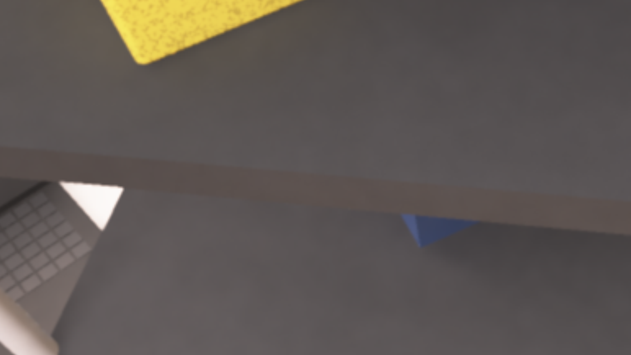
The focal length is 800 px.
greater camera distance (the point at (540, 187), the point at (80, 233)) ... the point at (80, 233)
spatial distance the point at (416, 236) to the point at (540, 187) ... 0.19 metres
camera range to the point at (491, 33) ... 0.27 metres
